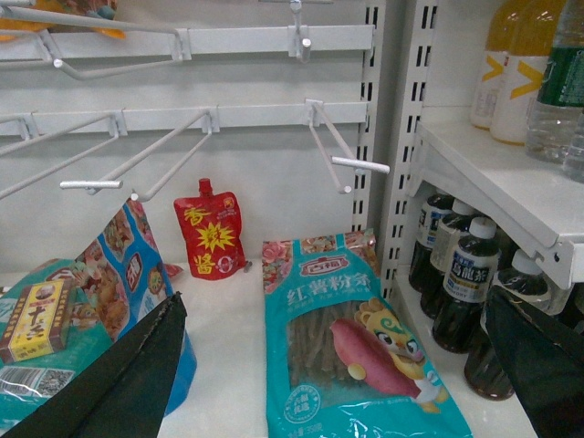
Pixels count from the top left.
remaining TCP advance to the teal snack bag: 8.7 in
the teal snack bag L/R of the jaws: right
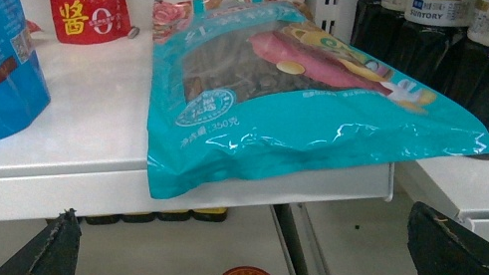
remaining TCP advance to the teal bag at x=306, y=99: 6.1 in
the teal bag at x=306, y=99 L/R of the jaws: right
